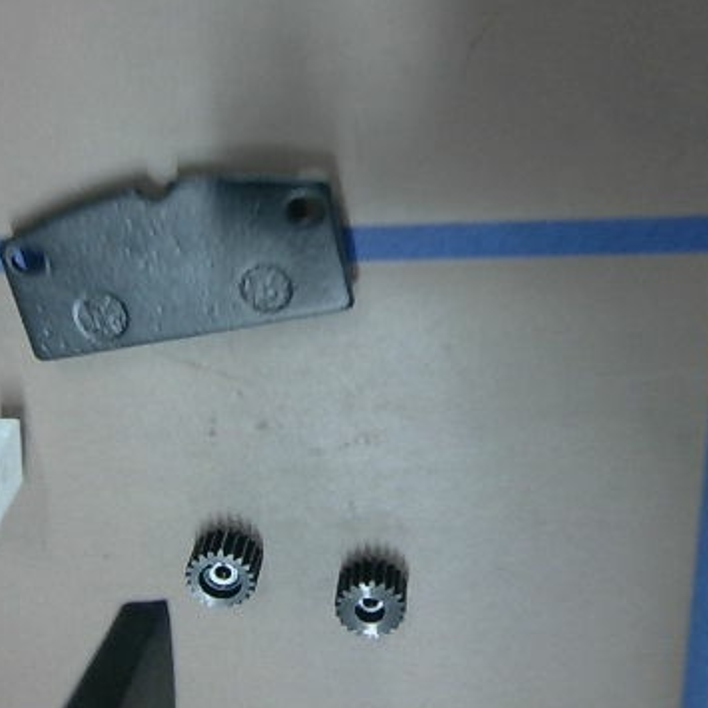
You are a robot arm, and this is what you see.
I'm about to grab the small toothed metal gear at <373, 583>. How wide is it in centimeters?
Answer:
~2.1cm
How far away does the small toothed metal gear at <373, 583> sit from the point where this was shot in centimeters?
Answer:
~27.7cm
